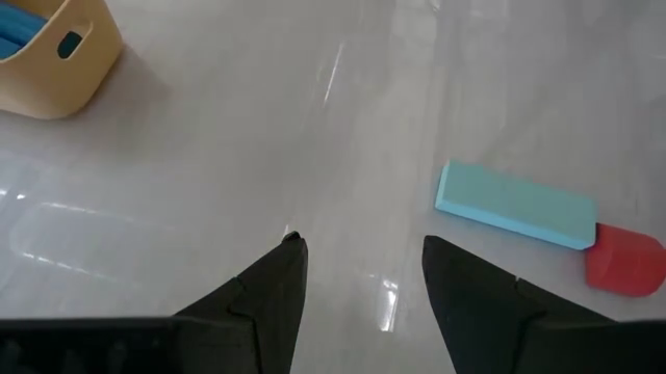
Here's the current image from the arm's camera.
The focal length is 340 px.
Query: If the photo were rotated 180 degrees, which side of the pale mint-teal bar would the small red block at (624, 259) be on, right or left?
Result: left
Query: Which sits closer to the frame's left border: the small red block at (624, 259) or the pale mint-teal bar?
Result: the pale mint-teal bar
